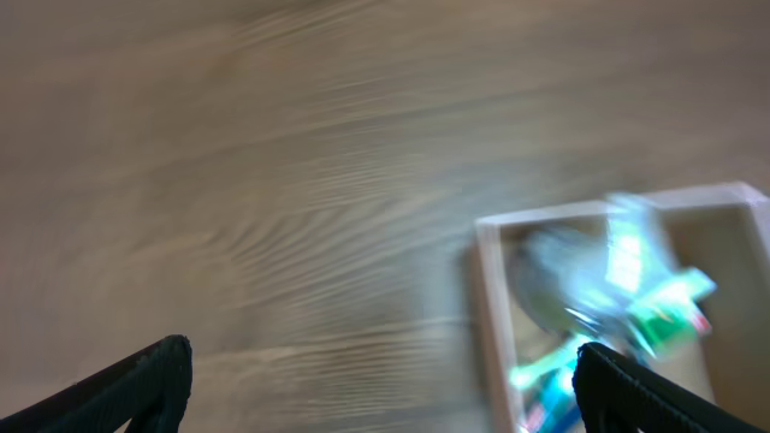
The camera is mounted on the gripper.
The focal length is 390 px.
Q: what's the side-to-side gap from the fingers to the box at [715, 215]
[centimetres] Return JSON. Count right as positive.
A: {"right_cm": 25.0}
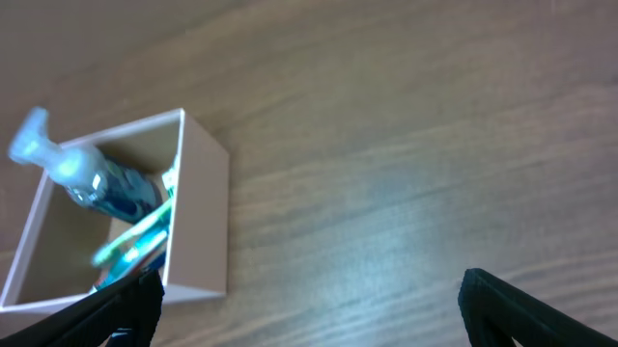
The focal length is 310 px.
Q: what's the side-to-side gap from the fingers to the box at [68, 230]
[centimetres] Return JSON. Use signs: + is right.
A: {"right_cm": -29.0}
